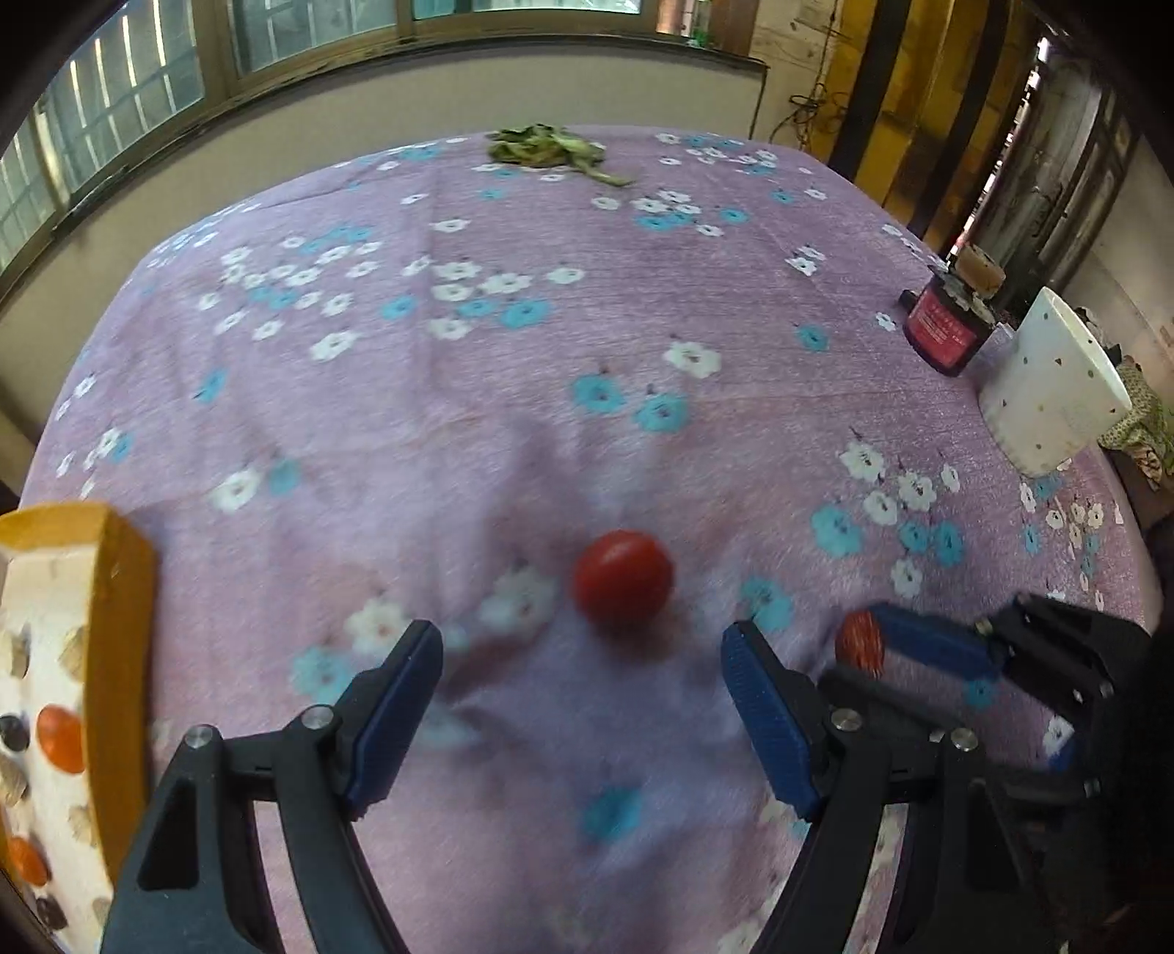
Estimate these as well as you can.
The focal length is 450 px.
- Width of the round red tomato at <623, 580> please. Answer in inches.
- about 1.2 inches
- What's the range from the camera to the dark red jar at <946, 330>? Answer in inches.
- about 8.0 inches
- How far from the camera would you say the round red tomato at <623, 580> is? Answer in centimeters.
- about 12.6 centimeters
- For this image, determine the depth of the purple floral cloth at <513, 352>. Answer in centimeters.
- about 19.9 centimeters
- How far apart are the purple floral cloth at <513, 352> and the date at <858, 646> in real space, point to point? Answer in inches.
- about 7.3 inches
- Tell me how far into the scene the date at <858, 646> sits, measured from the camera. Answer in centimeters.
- about 12.4 centimeters
